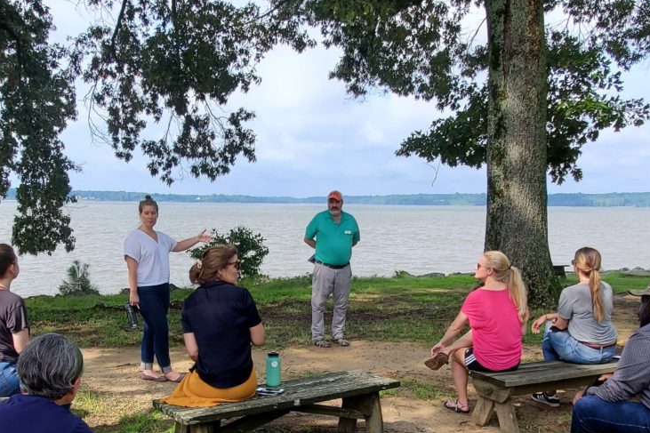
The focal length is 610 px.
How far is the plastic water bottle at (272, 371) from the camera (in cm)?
426.6
